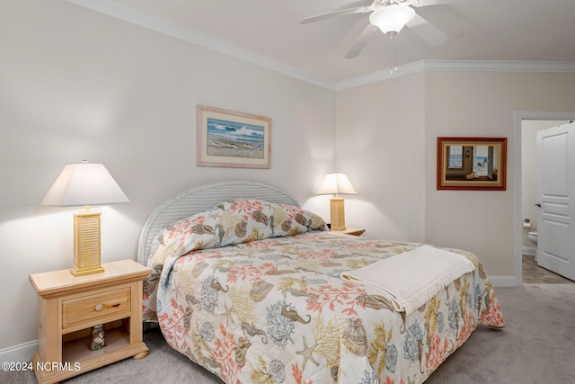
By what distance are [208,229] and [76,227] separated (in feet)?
2.74

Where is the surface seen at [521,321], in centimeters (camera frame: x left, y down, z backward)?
(-197, 109, -283)

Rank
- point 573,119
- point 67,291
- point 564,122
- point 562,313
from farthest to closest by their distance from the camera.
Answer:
point 564,122 → point 573,119 → point 562,313 → point 67,291

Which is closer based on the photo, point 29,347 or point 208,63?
point 29,347

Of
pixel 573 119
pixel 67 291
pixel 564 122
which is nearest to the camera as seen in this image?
pixel 67 291

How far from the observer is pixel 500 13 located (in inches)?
104

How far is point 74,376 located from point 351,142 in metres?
3.62

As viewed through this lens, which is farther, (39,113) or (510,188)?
(510,188)

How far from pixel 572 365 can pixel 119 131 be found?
3.49 meters

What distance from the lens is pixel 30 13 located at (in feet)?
7.09

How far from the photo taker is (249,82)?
3.44 metres

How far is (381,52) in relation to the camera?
11.3 ft

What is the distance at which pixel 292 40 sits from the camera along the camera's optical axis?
3.10 m

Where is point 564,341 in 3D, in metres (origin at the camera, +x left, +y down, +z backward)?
(-2.05, 1.10, -2.49)

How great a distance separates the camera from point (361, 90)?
4262 millimetres

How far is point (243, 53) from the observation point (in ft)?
11.0

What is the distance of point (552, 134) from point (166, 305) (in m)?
5.03

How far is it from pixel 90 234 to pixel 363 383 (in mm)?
1828

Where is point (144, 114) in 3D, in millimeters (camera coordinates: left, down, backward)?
(1141, -615, -2684)

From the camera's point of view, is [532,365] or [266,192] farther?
[266,192]

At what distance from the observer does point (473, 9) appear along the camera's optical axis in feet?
8.42

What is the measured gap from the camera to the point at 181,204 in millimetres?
2852

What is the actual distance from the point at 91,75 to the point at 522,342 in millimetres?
3670
